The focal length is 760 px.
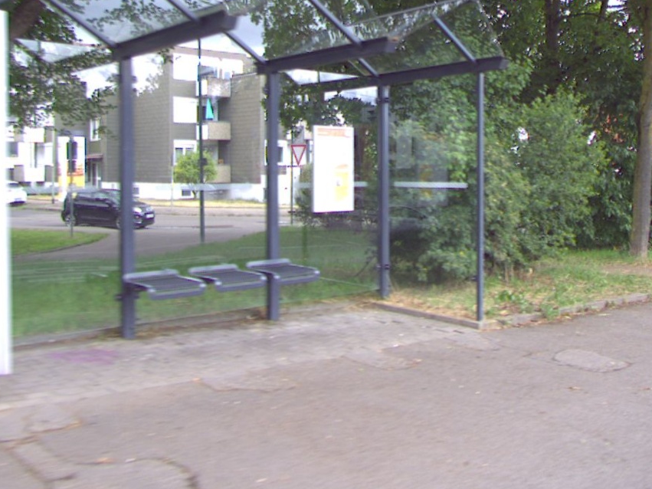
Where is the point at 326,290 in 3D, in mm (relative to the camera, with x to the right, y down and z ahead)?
(16, 467, 8270)

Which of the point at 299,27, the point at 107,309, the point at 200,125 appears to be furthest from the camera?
the point at 200,125

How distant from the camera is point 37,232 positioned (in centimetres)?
2683

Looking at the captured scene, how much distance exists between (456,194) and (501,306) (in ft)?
5.38

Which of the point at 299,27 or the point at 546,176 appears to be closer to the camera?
the point at 546,176

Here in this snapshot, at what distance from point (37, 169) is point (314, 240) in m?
40.6

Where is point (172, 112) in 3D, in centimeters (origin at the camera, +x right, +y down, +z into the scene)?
(-1005, -833, 4936)

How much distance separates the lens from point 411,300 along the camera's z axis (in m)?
8.04

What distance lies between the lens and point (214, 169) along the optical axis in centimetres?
4678

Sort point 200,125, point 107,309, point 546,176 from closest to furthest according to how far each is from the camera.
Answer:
point 107,309
point 546,176
point 200,125

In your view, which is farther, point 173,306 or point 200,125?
point 200,125

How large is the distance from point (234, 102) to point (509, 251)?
42004 millimetres

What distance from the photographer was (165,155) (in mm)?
50006

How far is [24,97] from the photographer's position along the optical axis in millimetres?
19245

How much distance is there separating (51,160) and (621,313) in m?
41.6

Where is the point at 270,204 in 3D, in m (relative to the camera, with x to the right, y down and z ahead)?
(-0.53, -0.37, 7.20)

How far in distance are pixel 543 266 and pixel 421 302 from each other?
11.6 feet

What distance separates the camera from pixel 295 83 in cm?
2451

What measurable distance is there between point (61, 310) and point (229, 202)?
125ft

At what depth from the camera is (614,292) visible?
8866 millimetres

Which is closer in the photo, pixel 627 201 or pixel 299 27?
pixel 627 201

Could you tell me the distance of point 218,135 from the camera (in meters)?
50.0

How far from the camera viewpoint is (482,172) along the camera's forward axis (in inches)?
282
